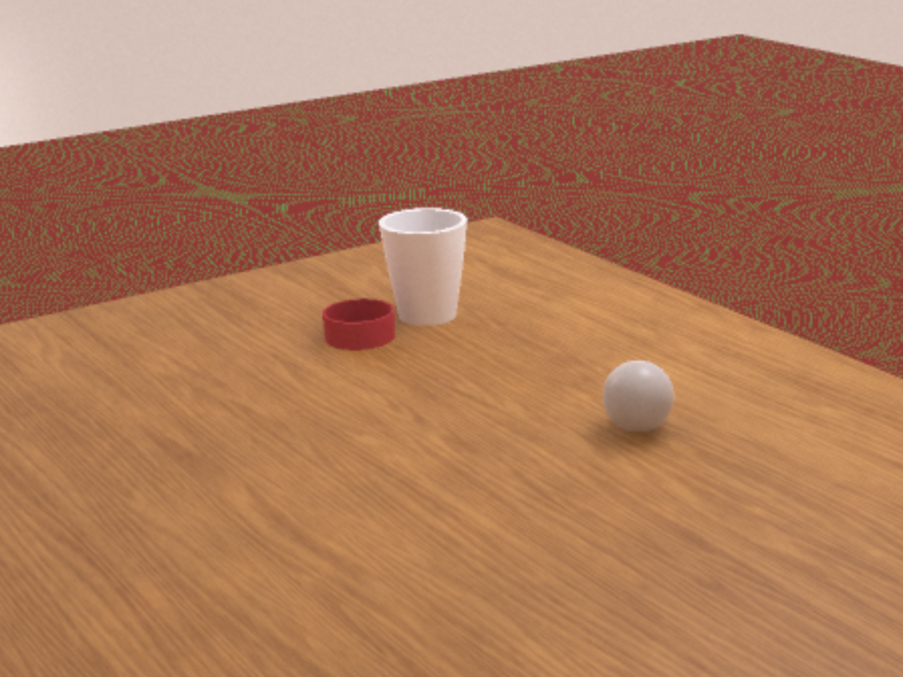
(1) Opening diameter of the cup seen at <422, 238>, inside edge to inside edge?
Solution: ~2.1 inches
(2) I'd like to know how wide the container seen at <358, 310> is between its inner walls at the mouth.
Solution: ~1.8 inches
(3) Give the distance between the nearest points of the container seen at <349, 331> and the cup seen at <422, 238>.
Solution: ~0.5 inches
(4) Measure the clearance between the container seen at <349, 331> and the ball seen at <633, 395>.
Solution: ~7.8 inches
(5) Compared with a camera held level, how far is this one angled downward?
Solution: ~21°
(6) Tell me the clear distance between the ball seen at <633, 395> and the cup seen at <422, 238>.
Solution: ~7.8 inches
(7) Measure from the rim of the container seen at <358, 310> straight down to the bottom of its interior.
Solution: ~0.6 inches
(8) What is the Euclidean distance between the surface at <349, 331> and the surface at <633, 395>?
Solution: ~9.5 inches
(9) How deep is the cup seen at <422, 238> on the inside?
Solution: ~2.7 inches
